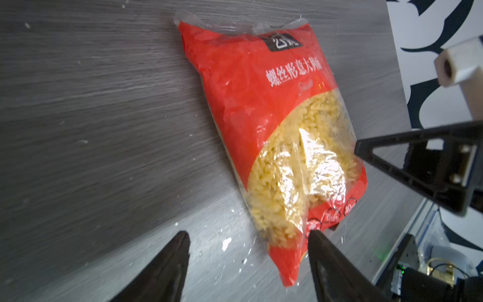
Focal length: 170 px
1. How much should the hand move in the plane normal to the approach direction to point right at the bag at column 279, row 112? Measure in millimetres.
right: 27, then up: 48
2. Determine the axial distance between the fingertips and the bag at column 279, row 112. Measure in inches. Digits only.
2.8
